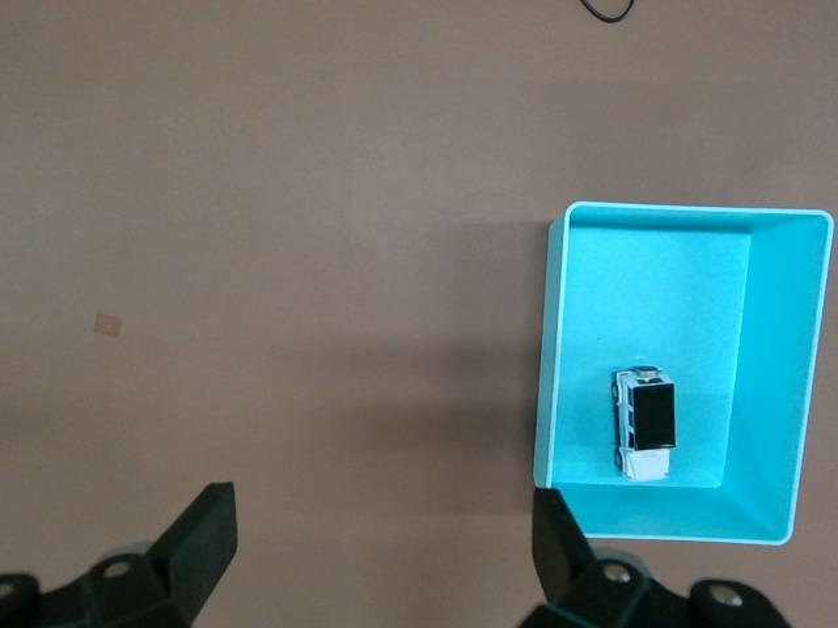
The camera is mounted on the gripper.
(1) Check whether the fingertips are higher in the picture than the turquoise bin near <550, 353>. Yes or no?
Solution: No.
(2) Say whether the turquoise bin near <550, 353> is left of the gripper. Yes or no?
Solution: no
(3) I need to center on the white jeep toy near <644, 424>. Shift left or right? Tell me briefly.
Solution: Right.
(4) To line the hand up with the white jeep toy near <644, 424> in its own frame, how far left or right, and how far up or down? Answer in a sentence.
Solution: Move the gripper 24.6 centimetres to the right and 9.5 centimetres down.
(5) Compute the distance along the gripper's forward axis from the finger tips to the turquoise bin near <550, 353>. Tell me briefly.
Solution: The turquoise bin near <550, 353>: 33.6 centimetres.
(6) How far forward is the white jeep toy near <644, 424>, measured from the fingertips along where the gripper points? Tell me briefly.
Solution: The white jeep toy near <644, 424>: 35.1 centimetres.
